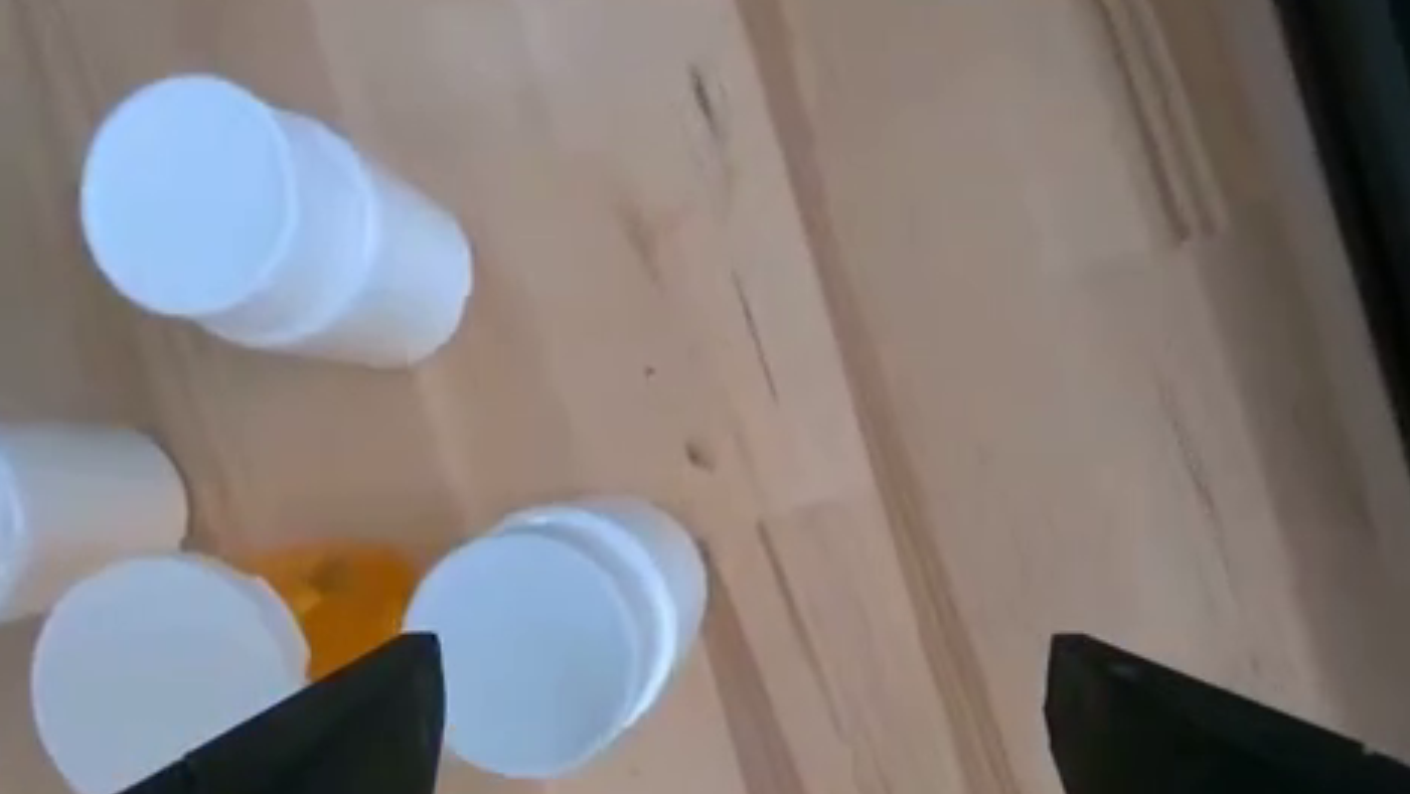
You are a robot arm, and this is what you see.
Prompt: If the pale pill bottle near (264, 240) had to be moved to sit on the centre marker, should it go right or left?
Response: Right.

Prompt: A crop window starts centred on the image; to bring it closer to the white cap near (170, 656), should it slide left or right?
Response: Left.

